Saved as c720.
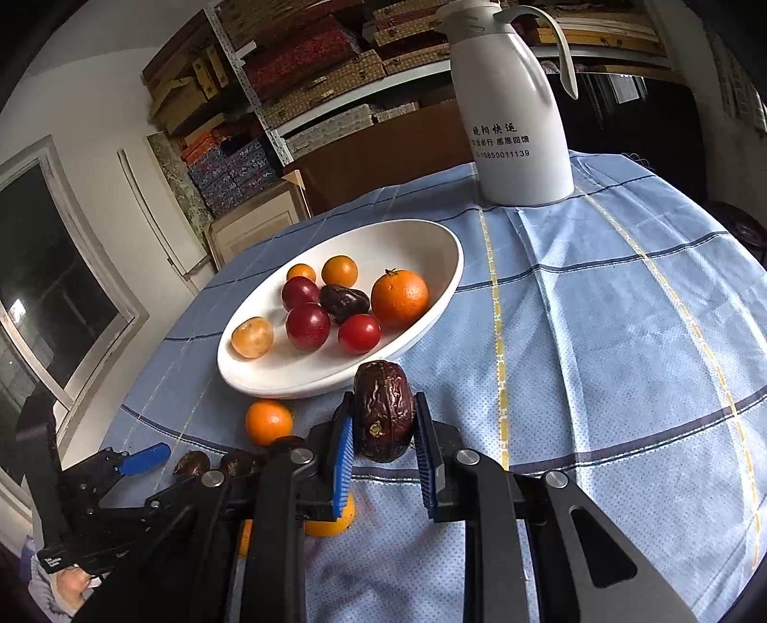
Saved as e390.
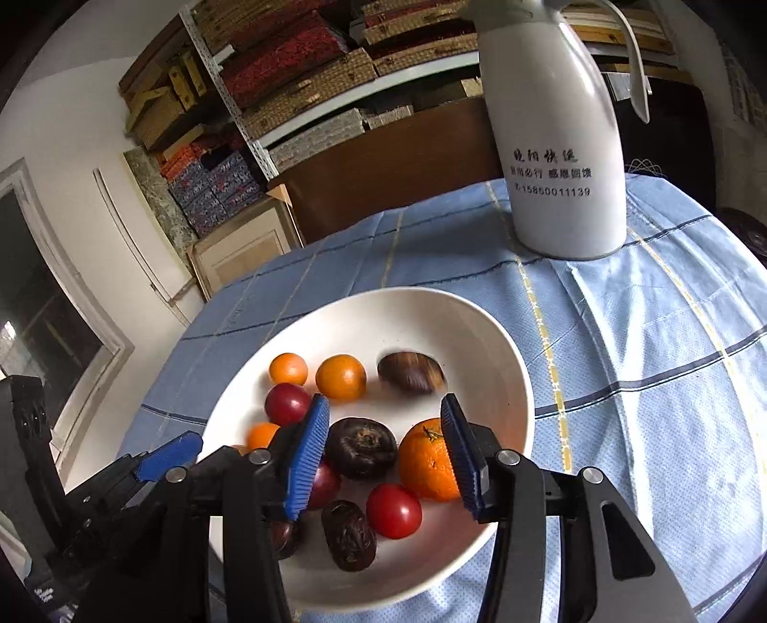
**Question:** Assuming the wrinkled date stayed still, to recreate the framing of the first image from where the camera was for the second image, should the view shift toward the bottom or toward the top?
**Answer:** toward the bottom

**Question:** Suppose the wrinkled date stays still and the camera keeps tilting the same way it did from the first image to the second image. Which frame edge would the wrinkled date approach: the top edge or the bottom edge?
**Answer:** the bottom edge

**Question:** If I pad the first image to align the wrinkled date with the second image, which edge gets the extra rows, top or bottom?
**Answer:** top

